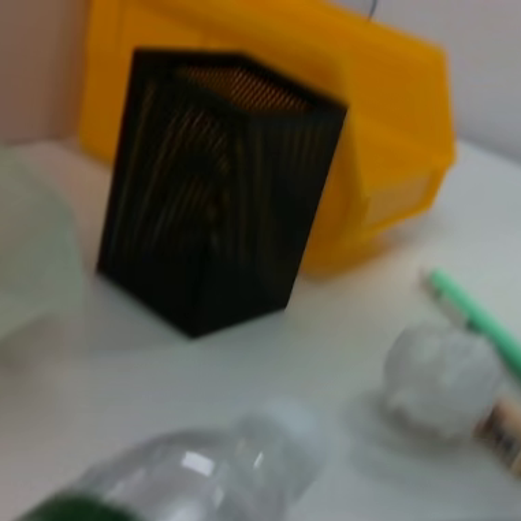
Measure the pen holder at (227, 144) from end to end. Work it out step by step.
Real span ~ 13.7 cm
Opposite edges: (169, 321), (248, 57)
Span in pixels = sqrt((248 - 169)**2 + (321 - 57)**2) = 276 px
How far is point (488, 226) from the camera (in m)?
0.66
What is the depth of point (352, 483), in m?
0.33
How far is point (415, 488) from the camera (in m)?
0.34
